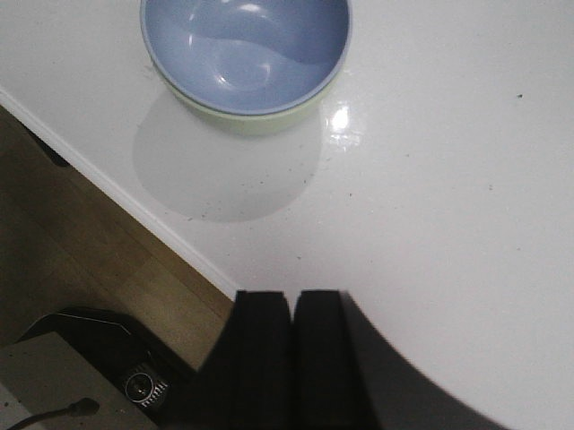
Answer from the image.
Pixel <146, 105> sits 34.5 cm from the camera.
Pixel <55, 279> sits 108.0 cm from the camera.
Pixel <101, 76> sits 35.3 cm from the camera.
